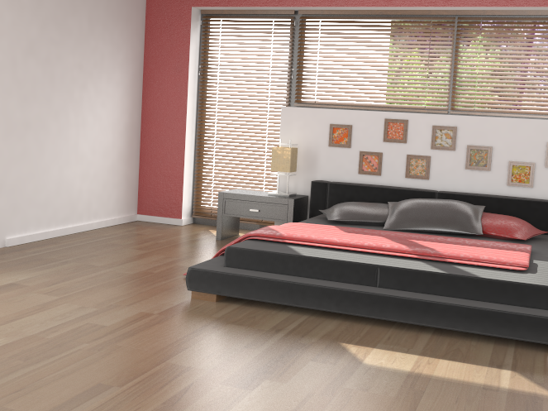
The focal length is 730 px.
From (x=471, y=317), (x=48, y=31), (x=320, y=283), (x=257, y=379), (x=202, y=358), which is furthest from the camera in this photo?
(x=48, y=31)

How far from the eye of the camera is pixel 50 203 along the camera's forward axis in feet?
19.8

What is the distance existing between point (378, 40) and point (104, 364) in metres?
4.39

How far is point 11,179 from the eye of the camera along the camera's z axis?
5.55 meters

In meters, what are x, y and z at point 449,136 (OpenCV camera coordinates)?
(1.46, -0.57, 6.09)

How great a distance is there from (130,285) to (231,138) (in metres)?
2.82

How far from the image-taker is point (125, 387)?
2876 mm

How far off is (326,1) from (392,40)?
26.7 inches

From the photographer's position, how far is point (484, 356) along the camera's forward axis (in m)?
3.55

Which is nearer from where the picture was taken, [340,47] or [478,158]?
[478,158]

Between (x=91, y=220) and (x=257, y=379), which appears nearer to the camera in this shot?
(x=257, y=379)

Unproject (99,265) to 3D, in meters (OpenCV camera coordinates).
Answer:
(-1.21, 0.42, 5.08)

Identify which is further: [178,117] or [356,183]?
[178,117]

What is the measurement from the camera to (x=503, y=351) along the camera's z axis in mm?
3636

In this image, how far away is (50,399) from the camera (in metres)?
2.72

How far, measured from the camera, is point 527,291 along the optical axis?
3785 mm

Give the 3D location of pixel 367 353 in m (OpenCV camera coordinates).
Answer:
(0.44, 0.70, 3.48)

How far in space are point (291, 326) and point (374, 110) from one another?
3.22 metres

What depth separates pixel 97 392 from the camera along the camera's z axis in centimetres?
281

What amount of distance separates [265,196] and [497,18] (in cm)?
247

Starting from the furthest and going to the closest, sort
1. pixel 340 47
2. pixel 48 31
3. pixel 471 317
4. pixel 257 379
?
pixel 340 47 > pixel 48 31 > pixel 471 317 > pixel 257 379

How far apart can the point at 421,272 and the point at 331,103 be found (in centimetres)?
303

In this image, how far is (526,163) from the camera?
5.89 m
